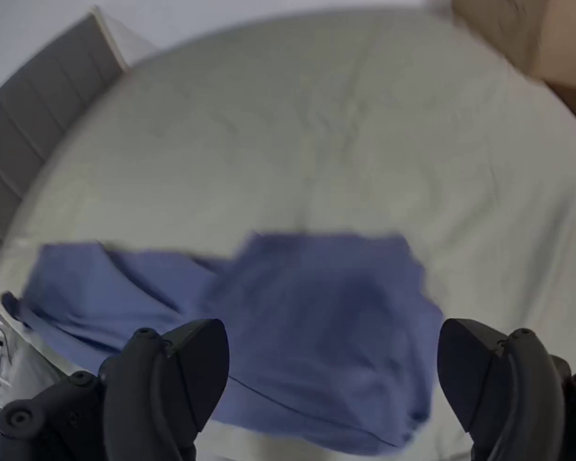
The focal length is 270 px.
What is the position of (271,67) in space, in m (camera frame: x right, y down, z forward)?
(-0.046, -0.350, 0.504)

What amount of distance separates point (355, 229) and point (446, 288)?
11.2cm

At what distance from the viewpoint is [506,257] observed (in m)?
0.211

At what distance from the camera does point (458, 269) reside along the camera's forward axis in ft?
0.730

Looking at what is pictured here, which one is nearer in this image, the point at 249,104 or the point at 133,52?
the point at 249,104

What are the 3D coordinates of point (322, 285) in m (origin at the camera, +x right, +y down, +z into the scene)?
(0.031, 0.051, 0.238)

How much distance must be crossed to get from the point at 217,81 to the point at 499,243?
2.001 feet

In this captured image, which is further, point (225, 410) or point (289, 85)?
point (289, 85)

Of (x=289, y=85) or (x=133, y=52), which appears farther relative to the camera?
(x=133, y=52)

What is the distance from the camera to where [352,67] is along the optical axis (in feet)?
1.442

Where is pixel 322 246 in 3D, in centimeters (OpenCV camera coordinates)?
(3.4, 1.6, 26.5)

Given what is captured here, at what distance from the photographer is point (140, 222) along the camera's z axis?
360 millimetres

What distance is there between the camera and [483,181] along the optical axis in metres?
0.260

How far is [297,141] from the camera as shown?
36.0cm

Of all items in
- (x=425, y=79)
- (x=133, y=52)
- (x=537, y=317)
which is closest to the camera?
(x=537, y=317)

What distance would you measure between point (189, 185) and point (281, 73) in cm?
30.6

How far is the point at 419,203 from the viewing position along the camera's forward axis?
10.55 inches

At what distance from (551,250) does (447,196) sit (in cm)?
14.5

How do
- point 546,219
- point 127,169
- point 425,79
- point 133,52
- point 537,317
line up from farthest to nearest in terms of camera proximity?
point 133,52 > point 127,169 > point 425,79 > point 546,219 > point 537,317

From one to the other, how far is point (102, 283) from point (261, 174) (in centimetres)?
27.5

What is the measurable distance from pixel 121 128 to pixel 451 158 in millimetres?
697

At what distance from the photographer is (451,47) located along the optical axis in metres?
0.437

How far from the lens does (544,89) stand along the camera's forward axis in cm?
31.8
